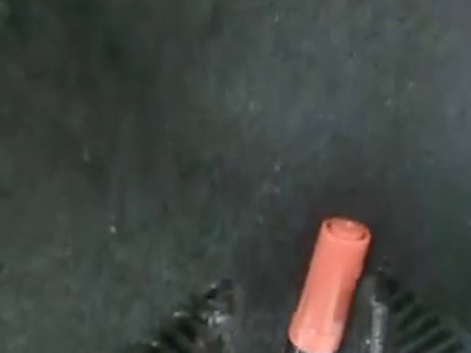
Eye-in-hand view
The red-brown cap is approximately 1 cm in width.
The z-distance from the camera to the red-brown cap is 12 cm.
